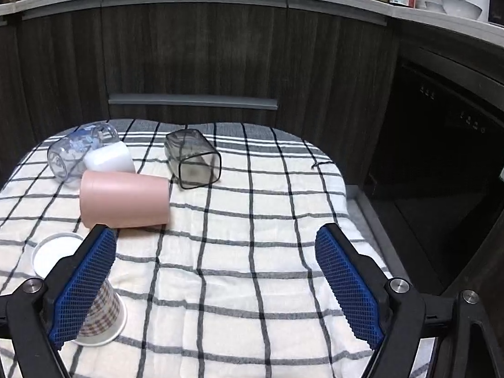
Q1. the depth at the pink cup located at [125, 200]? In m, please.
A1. 0.310 m

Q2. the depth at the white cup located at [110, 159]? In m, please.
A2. 0.375 m

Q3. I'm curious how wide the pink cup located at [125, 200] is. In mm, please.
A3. 67 mm

